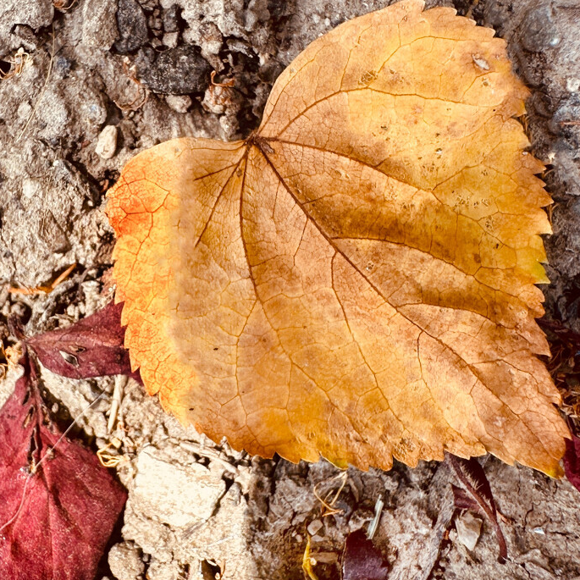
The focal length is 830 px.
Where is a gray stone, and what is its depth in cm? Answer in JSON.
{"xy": [174, 71], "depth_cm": 11.0}
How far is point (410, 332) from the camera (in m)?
0.098
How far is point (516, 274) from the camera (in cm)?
9.7
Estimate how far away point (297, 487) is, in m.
0.114
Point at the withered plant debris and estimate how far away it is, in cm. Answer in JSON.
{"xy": [39, 508], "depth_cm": 11.4}
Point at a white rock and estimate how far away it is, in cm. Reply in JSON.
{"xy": [175, 491], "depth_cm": 11.4}
